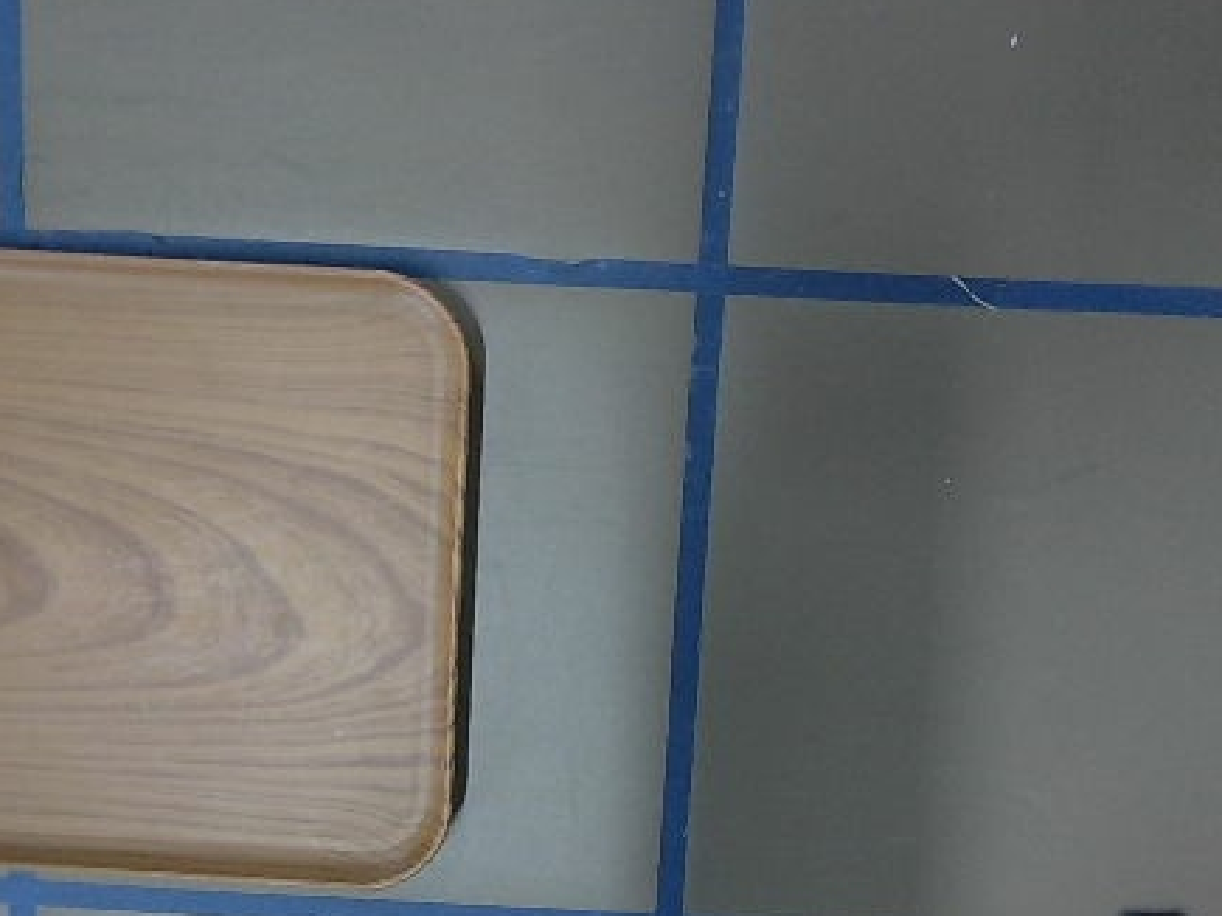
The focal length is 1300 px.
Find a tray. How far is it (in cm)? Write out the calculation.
Pixel: (85, 540)
Opposite edges: (61, 868), (92, 256)
Size in pixels = sqrt((92 - 61)^2 + (868 - 256)^2) = 613 px
Actual size ≈ 22.8 cm
Distance from the camera = focal length * actual size / size in pixels = 1300 * 22.8 / 613 = 48.4 cm
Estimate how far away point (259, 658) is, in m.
0.478
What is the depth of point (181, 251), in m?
0.458
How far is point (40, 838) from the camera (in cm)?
48.9
